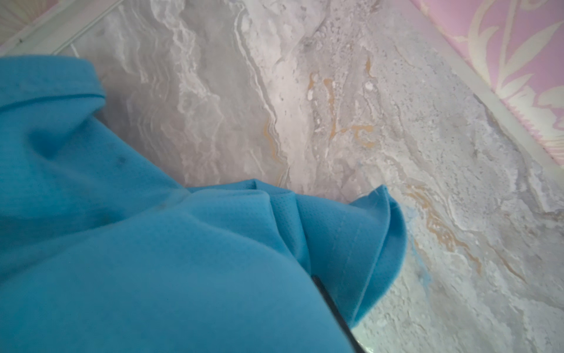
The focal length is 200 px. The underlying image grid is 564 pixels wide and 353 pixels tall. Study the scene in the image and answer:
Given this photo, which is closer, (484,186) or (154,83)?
(154,83)

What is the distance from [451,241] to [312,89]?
13.2 cm

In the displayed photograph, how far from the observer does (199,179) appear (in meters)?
0.11

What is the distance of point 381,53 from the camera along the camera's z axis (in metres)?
0.13

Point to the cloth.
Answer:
(153,244)

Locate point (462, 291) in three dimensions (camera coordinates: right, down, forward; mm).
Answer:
(120, 73, 130)

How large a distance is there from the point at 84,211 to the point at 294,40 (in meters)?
0.14

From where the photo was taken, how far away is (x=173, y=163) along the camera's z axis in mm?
104

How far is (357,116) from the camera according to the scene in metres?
0.13

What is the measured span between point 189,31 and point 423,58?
0.16 metres

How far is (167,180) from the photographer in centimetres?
9.5

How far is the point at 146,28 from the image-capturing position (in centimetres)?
10.7

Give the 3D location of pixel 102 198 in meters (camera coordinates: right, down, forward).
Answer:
(-0.075, 0.010, 0.084)

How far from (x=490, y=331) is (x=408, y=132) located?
0.14 metres

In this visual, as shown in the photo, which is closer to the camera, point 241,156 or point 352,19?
point 241,156

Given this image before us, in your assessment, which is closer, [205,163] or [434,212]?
[205,163]

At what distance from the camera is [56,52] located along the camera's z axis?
0.325 ft

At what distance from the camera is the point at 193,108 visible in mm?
108
